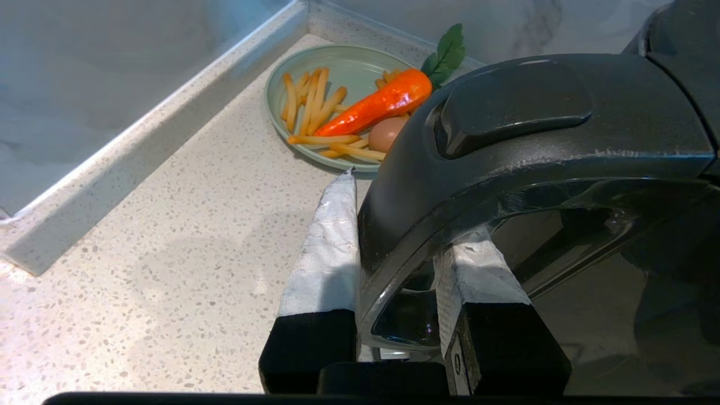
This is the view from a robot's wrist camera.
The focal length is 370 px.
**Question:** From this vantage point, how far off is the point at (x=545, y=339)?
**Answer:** 7.3 cm

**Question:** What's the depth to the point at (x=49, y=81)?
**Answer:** 23.5 cm

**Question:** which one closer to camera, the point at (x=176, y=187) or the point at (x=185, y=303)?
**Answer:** The point at (x=185, y=303)

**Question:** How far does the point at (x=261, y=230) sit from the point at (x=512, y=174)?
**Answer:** 28.1 cm

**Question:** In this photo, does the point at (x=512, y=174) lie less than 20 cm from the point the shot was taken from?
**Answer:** Yes

